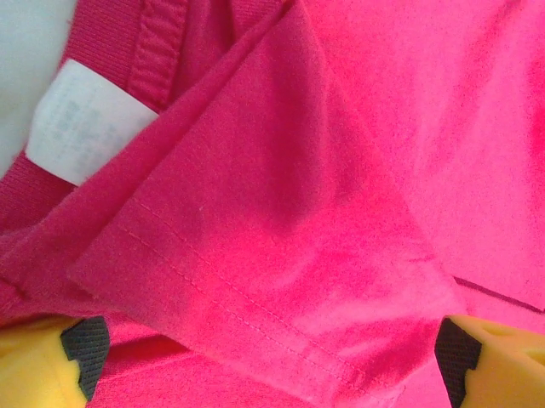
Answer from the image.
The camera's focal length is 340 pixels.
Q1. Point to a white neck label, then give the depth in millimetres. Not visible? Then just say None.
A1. 85,123, 87 mm

